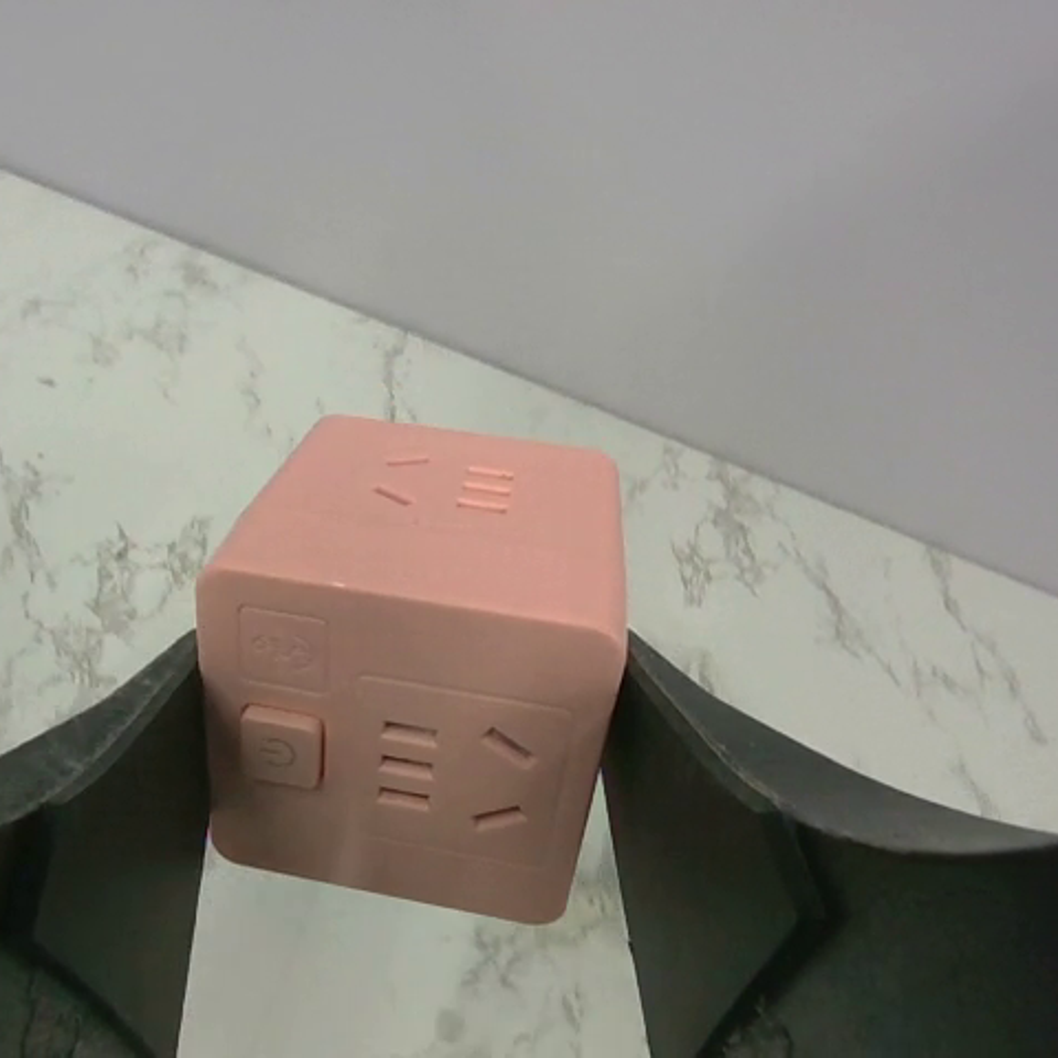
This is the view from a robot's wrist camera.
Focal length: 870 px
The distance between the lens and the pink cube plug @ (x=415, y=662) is 4.6 in.
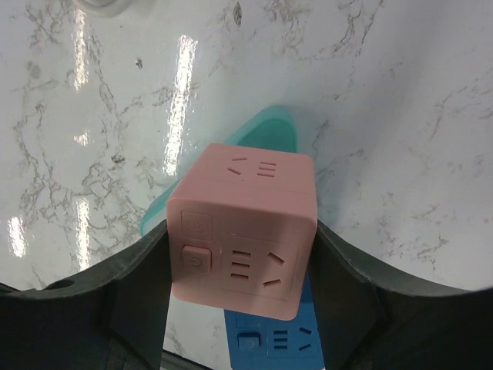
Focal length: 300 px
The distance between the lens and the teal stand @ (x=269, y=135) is 8.0 in.
